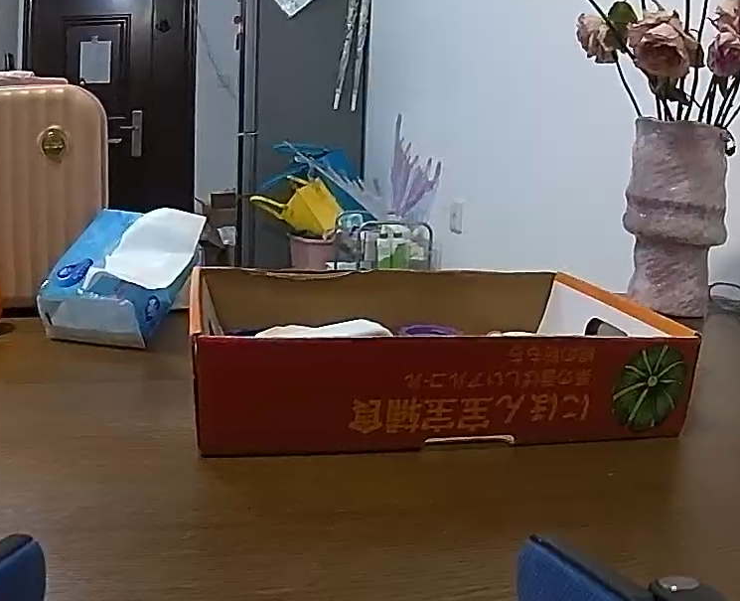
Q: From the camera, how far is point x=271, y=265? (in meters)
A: Around 3.396 m.
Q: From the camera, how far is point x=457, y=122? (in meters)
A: Around 2.234 m.
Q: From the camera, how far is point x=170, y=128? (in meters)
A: Around 4.783 m.
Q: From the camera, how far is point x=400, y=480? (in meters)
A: Around 0.390 m.
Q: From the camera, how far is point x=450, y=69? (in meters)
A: Around 2.268 m.
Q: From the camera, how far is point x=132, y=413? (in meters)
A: Around 0.461 m.
